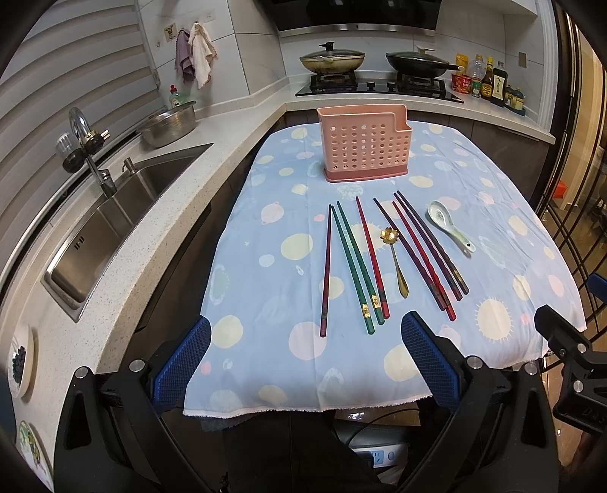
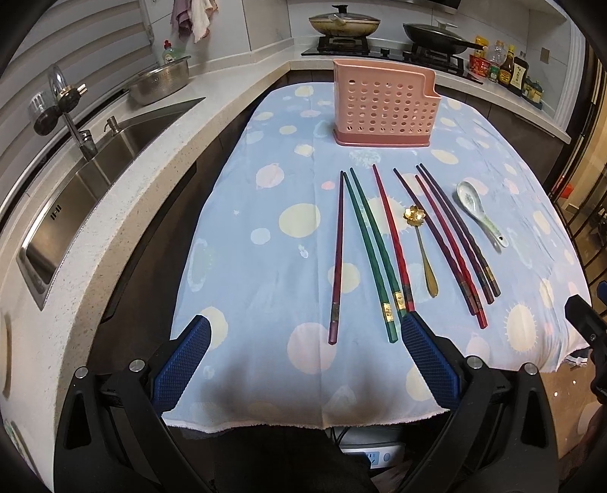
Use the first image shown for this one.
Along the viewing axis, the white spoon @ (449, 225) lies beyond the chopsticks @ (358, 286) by 4.7 cm.
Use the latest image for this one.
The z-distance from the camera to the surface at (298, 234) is 27.3 cm.
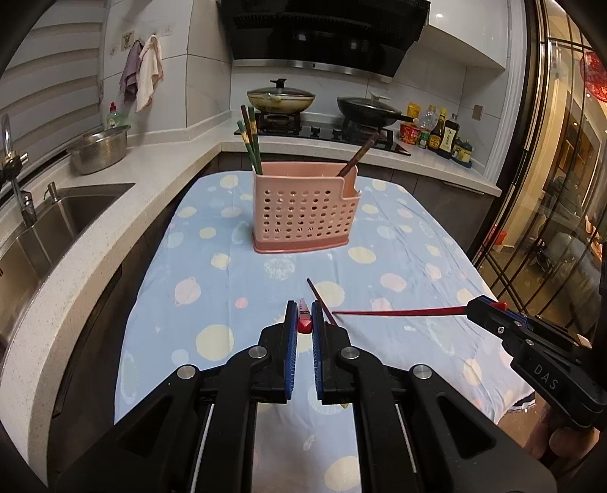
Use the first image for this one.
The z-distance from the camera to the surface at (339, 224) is 38.2 cm.
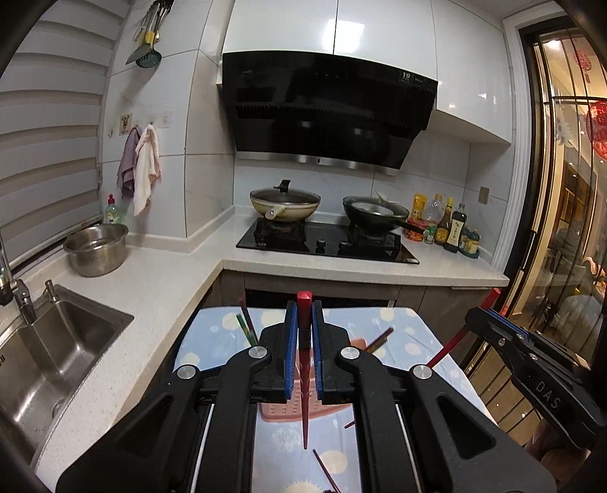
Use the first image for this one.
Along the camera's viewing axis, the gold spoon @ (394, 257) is 32.6 cm out.
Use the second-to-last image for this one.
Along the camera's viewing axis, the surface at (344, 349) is 7.7 cm out.
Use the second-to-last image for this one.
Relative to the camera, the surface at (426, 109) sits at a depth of 114.8 cm.
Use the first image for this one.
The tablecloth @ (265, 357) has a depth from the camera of 25.5 cm.
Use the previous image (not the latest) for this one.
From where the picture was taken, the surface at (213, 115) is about 96.5 cm away.
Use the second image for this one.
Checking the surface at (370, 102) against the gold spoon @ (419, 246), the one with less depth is the gold spoon @ (419, 246).
